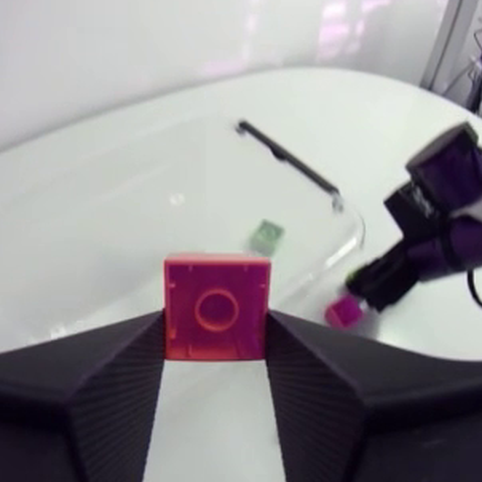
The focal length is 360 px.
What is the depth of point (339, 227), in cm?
24.3
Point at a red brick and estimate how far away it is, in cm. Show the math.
Pixel: (217, 302)
Opposite edges: (163, 308), (267, 308)
Span in the image = 267 − 163 = 104 px
Actual span ≈ 3.0 cm
Distance = focal length × actual span / span in the image = 360 × 3.0 / 104 = 10.4 cm
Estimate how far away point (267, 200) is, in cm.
30.4
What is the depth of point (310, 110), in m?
0.656
